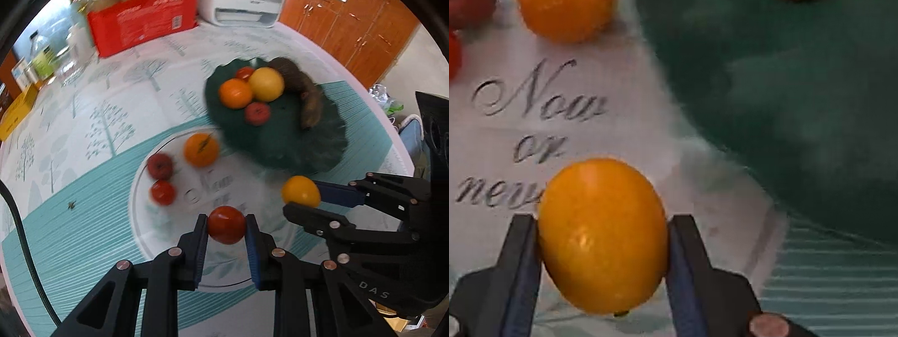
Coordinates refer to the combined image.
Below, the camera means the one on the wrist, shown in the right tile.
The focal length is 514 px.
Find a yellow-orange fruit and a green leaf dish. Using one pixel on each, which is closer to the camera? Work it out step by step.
Yellow-orange fruit: pixel (602, 234), depth ≈ 10.5 cm
Green leaf dish: pixel (894, 174), depth ≈ 14.7 cm
Comparison: 10.5 < 14.7
Answer: yellow-orange fruit
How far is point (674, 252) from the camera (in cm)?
10.8
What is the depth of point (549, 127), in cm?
20.1
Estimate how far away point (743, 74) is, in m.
0.177
